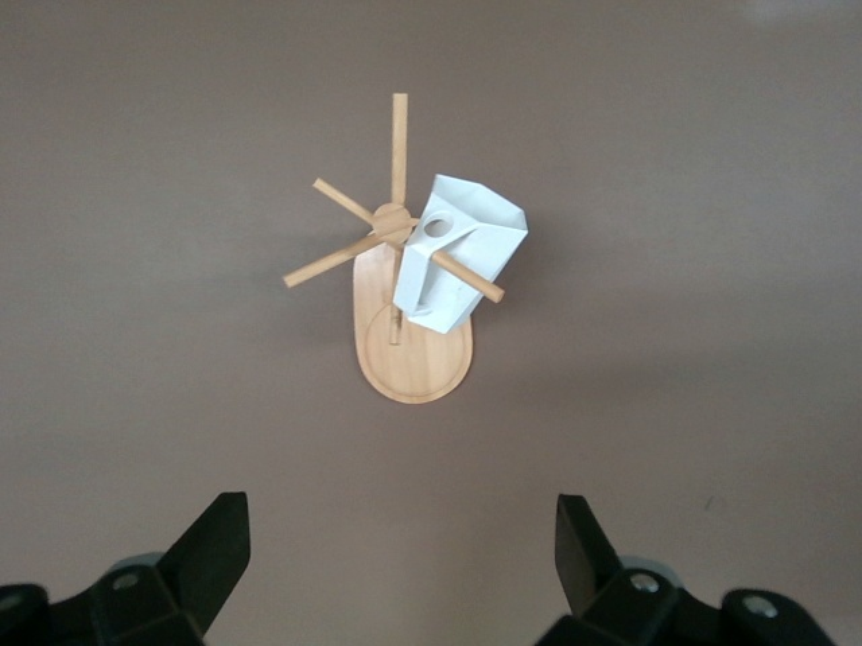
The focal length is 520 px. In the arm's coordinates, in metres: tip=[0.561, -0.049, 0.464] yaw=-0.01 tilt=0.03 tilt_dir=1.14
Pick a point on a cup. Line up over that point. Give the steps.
Cup: at (461, 257)
Where the gripper would land: (423, 356)
Gap right in the image ≈ 0.033 m
Gap up in the image ≈ 0.099 m
Image right, in the arm's axes = (cos(yaw), sin(yaw)) = (cos(-0.01), sin(-0.01)) = (1.000, -0.010)
Image up, in the arm's axes = (-sin(yaw), cos(yaw)) = (0.010, 1.000)
Move = gap right × image right + gap up × image up = 0.033 × (1.000, -0.010) + 0.099 × (0.010, 1.000) = (0.034, 0.099) m
Goal = tip + move = (0.561, -0.049) + (0.034, 0.099) = (0.595, 0.050) m
Length of the move = √(0.034² + 0.099²) = 0.105 m
Lined up before the move (within 0.02 m)? 0.105 ≥ 0.02, so no
